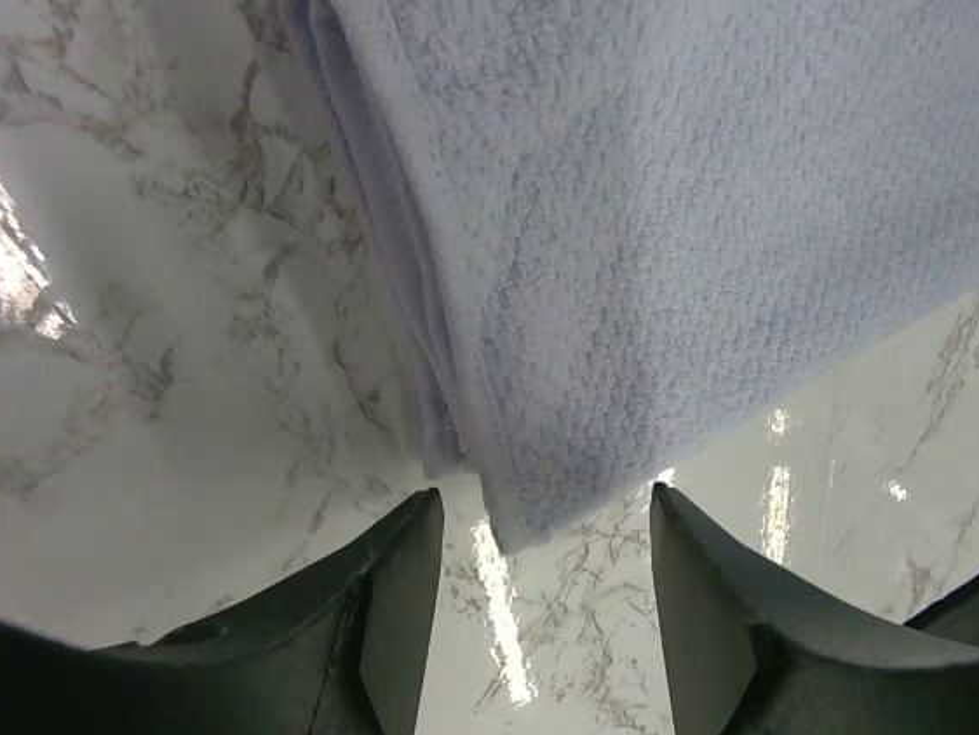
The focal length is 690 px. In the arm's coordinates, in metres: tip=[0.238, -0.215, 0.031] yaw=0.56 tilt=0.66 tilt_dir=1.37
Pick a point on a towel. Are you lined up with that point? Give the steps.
Towel: pixel (647, 209)
Spot straight below the gripper: (542, 506)
Gap right in the image ≈ 0.027 m
Gap up in the image ≈ 0.061 m
Image right, in the arm's axes = (cos(yaw), sin(yaw)) = (cos(0.56), sin(0.56)) = (0.847, 0.531)
Image up, in the arm's axes = (-sin(yaw), cos(yaw)) = (-0.531, 0.847)
Move = gap right × image right + gap up × image up = 0.027 × (0.847, 0.531) + 0.061 × (-0.531, 0.847) = (-0.010, 0.066) m
New position = tip + move = (0.238, -0.215) + (-0.010, 0.066) = (0.228, -0.149) m
Length of the move = √((-0.010)² + 0.066²) = 0.067 m
Lined up (within 0.02 m)? 0.067 ≥ 0.02, so no
